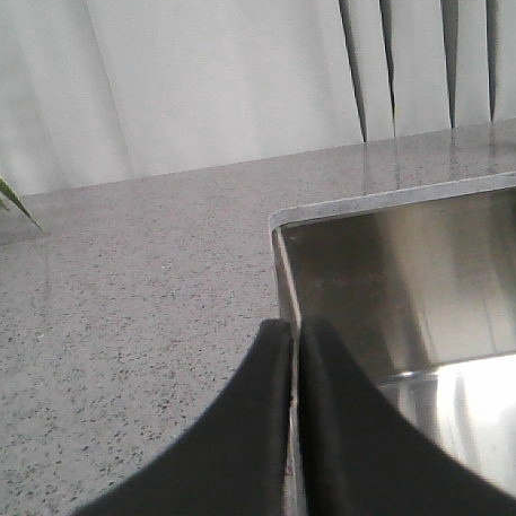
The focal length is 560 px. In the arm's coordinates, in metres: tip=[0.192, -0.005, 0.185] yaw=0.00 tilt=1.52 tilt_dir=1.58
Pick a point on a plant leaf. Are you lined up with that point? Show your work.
Plant leaf: at (3, 185)
Where the gripper would land if lowered straight down: below the image
Gap right in the image ≈ -0.255 m
Gap up in the image ≈ 0.361 m
Image right, in the arm's axes = (cos(yaw), sin(yaw)) = (cos(0.00), sin(0.00)) = (1.000, 0.000)
Image up, in the arm's axes = (-sin(yaw), cos(yaw)) = (0.000, 1.000)
Move = gap right × image right + gap up × image up = -0.255 × (1.000, 0.000) + 0.361 × (0.000, 1.000) = (-0.255, 0.361) m
Goal = tip + move = (0.192, -0.005) + (-0.255, 0.361) = (-0.063, 0.356) m
Distance to move = √((-0.255)² + 0.361²) = 0.442 m
Lined up (within 0.02 m)? 0.442 ≥ 0.02, so no
